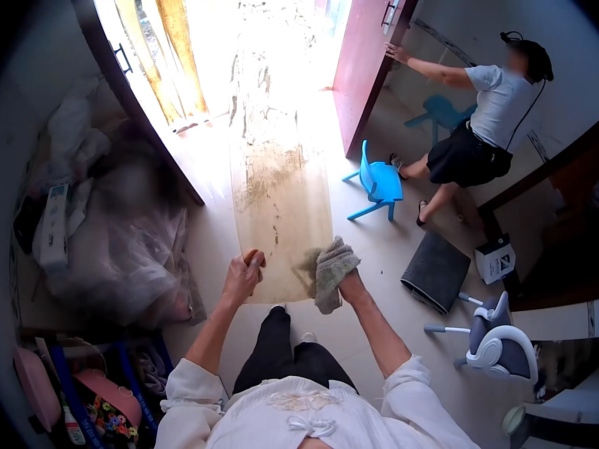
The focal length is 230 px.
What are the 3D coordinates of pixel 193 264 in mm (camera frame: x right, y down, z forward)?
(-716, 259, 1429)

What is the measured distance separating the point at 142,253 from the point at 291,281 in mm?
992

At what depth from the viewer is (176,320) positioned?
1.229 metres

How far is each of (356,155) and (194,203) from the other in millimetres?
1237

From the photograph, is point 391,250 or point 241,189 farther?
point 391,250

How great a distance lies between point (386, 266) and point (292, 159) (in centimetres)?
128.0

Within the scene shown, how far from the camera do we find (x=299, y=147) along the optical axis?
0.460m

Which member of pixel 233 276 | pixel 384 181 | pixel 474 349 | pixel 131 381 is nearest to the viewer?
pixel 233 276

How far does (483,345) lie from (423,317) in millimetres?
613

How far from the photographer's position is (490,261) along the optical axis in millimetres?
1323

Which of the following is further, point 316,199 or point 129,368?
point 129,368

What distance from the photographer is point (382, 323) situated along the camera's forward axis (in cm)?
39.2

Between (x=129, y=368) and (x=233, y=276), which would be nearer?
(x=233, y=276)

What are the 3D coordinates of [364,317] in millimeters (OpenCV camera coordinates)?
(128, 182, 416)

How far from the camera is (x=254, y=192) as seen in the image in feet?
1.435

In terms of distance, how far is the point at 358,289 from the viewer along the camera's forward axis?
0.427m

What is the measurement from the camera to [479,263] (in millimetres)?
1387

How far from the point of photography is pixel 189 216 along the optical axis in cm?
148.2

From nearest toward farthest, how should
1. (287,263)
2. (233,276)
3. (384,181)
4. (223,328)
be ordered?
(223,328)
(233,276)
(287,263)
(384,181)

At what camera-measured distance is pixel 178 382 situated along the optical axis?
27.7 cm

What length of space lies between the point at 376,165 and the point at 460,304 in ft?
3.857

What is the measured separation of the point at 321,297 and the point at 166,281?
1.000 meters

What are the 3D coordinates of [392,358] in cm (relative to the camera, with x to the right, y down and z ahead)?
(17.1, 24.8, 35.1)
